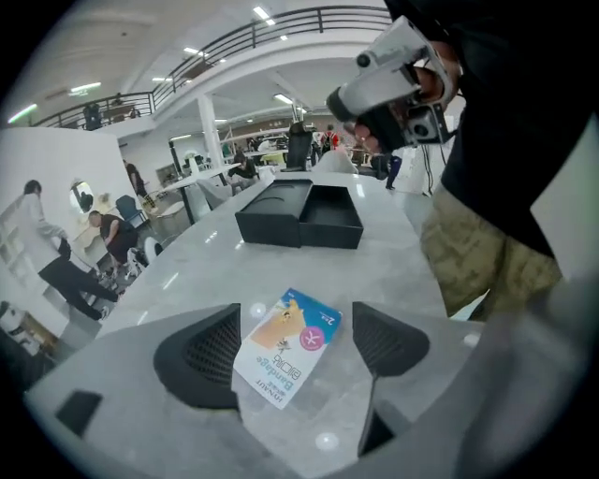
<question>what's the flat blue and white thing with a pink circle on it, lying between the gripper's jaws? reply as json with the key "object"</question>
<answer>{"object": "bandage packet"}</answer>
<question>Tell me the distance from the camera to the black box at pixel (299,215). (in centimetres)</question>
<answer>29.2cm.</answer>
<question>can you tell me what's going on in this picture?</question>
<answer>a gripper is reaching toward a packet of bandages on a pale table with an open black box behind it, while someone on the right holds a white device and other people are around the big room.</answer>
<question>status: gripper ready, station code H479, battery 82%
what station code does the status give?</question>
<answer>the station code is H479.</answer>
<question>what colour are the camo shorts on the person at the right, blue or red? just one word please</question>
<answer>tan</answer>
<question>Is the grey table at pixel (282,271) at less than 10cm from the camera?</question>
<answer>No.</answer>
